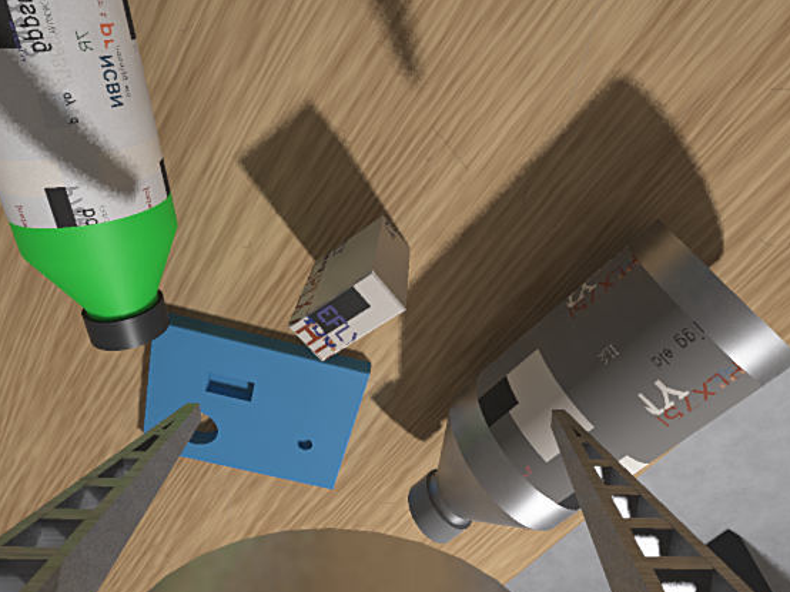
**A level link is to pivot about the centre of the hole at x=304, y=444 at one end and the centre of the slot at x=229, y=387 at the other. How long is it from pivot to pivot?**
4.9 cm

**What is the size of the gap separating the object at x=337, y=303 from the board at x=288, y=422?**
3.5 cm

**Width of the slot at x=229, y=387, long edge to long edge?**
1.2 cm

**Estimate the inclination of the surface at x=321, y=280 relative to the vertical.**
0°

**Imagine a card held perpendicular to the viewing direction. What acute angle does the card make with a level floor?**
30°

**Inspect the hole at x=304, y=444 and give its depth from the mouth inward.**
0.3 cm

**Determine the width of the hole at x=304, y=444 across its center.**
0.8 cm

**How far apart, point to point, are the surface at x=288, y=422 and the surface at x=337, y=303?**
11.2 cm

